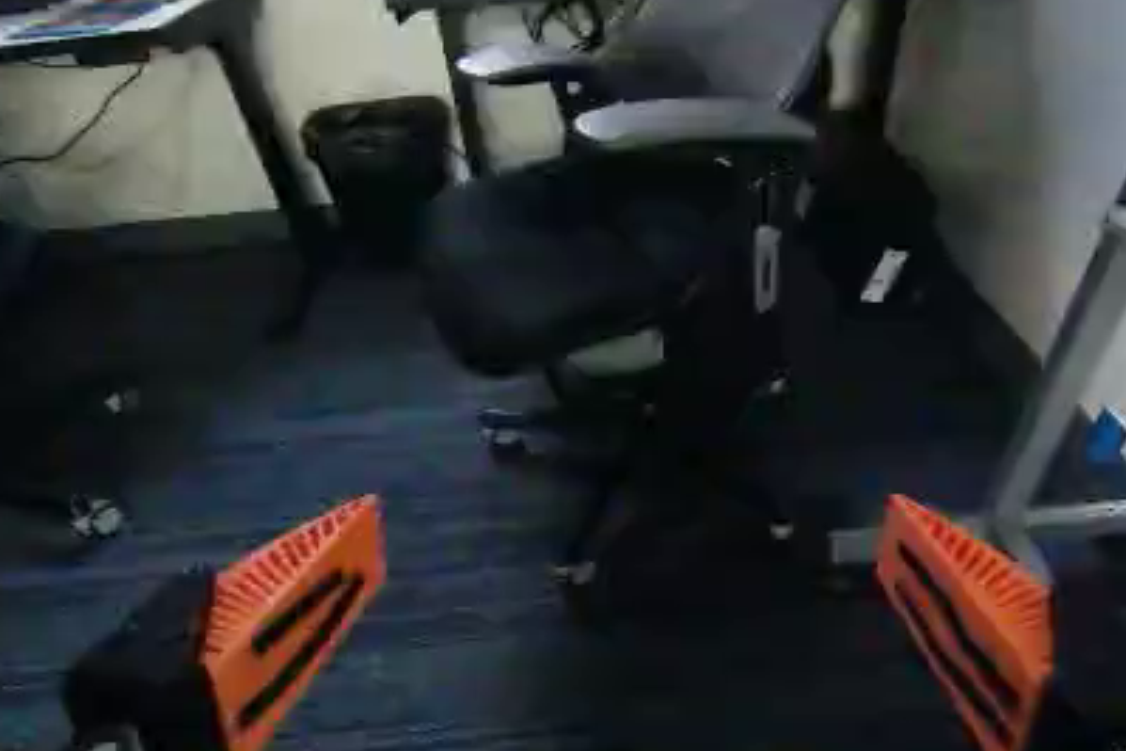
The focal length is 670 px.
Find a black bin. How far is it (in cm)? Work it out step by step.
Pixel: (379, 153)
Endpoints: (376, 103), (376, 261)
Size in the image = 261 - 103 = 158 px
Physical size ≈ 43.2 cm
Distance from the camera = focal length · physical size / size in the image = 670 · 43.2 / 158 = 183.2 cm
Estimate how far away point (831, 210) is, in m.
1.82
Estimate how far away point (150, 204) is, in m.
2.06
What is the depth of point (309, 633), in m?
0.16
